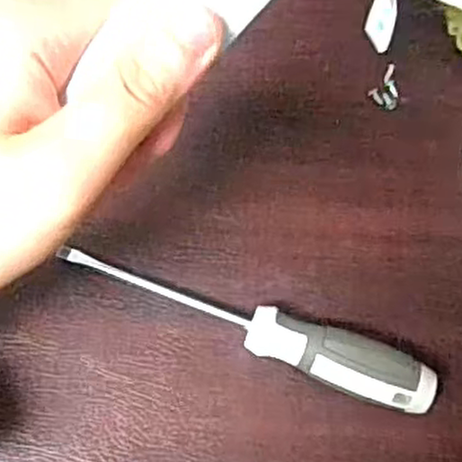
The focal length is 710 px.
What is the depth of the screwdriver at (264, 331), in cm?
34.0
